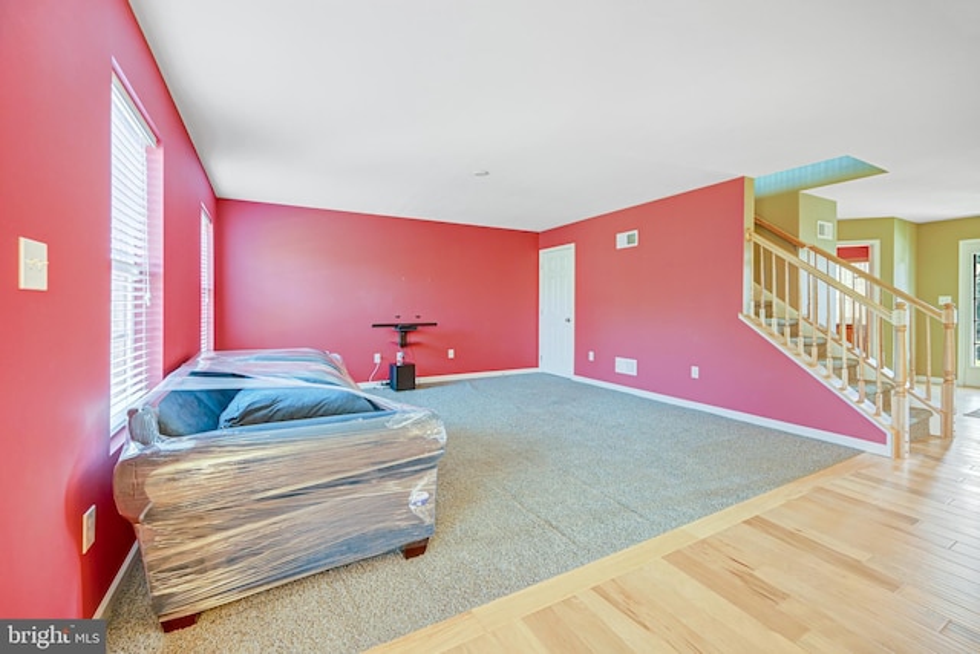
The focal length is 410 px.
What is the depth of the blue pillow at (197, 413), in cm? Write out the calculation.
Edge pixels: (157, 407), (228, 405)
Real span: about 31.3 cm
Span in pixels = sqrt((228 - 157)^2 + (407 - 405)^2) = 71 px
Depth = focal length * real span / span in pixels = 410 * 31.3 / 71 = 180.7 cm
